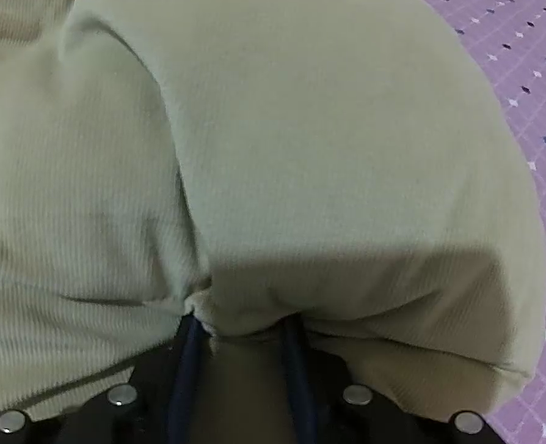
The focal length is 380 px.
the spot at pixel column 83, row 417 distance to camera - 0.060 metres
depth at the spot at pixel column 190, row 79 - 0.092 metres
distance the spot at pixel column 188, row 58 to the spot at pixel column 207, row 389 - 0.092 metres
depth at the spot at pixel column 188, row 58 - 0.092 metres
